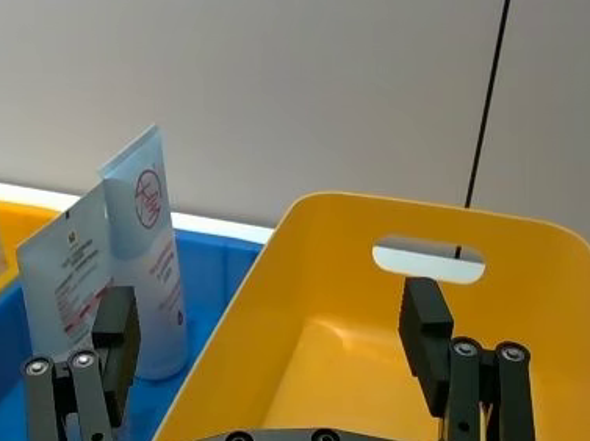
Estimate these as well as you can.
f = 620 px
(1) Quick one: how much further out is the large yellow bin @ (556, 332) than the spot at pixel (52, 369), in cm?
Solution: 23.0 cm
(2) Which of the spot at pixel (507, 383) or the spot at pixel (493, 271) is the shorter distance from the camera?
Solution: the spot at pixel (507, 383)
(3) Looking at this photo, what's the depth of the spot at pixel (539, 296), in cm?
Solution: 39.7 cm
(4) Between the spot at pixel (507, 383) and the spot at pixel (35, 293), how far is it, in cm?
Solution: 23.5 cm
(5) Estimate depth: the spot at pixel (346, 2). Use cm.
Solution: 51.3 cm
(6) Compared with the spot at pixel (35, 293), is the spot at pixel (557, 49) closer to the camera?
Solution: no
